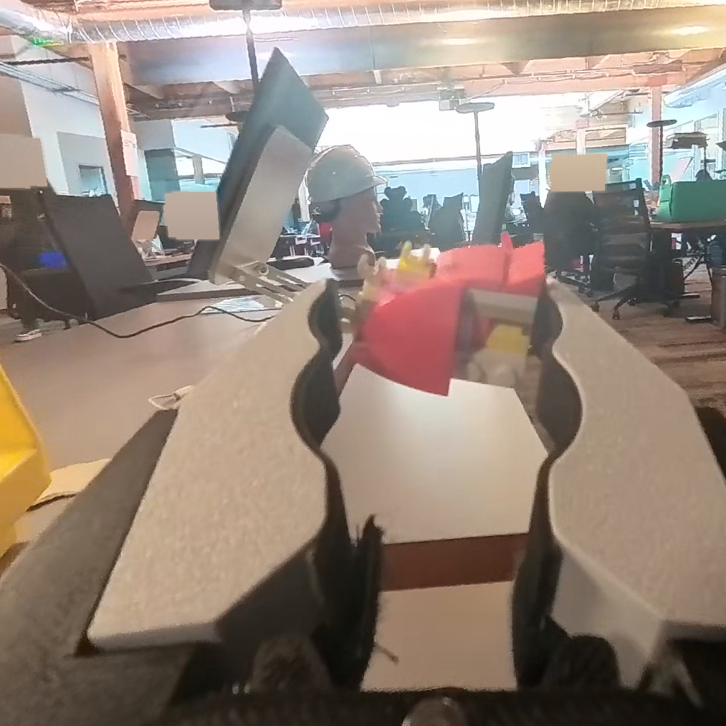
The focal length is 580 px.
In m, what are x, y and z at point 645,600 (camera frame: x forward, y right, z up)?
(0.062, 0.032, -0.027)

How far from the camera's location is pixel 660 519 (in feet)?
0.23

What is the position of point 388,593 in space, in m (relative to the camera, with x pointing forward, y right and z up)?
(0.266, 0.015, -0.104)

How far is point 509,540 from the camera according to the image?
277mm

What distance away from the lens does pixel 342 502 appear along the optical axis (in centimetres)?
8.0

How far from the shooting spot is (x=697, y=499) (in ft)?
0.24

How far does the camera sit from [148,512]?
3.17 inches

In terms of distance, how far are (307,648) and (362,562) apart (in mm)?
226

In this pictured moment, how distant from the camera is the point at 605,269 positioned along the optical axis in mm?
4649

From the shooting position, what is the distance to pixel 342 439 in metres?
0.43

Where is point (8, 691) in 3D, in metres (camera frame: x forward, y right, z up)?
(0.063, -0.034, -0.032)

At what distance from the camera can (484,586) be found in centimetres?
25.7

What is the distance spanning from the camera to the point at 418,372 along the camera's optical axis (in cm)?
12.9
